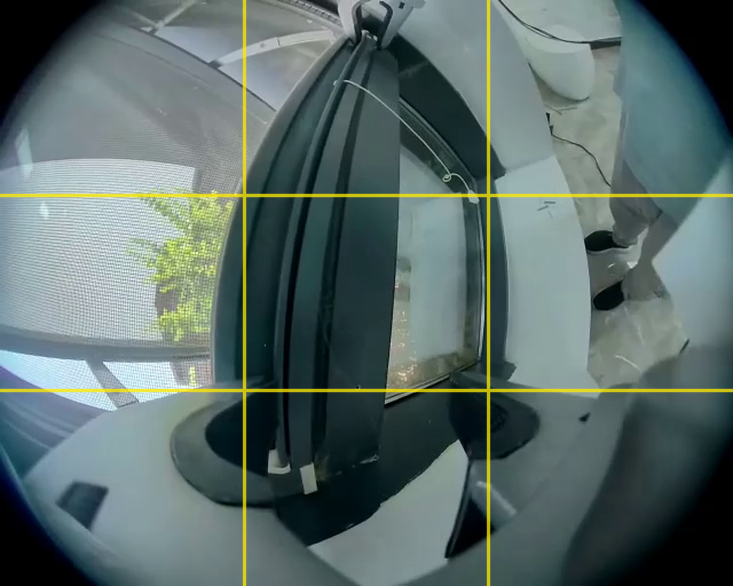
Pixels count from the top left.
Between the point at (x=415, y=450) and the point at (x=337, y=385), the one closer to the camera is the point at (x=337, y=385).
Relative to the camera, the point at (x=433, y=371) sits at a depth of 0.366 meters.
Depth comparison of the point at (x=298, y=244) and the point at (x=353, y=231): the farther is the point at (x=353, y=231).
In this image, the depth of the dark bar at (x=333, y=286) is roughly 0.119 meters.
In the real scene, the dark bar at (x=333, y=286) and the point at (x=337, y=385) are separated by 0.072 meters, point to point.
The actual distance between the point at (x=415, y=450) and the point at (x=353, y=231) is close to 0.243 meters.
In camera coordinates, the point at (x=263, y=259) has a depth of 0.094 meters.
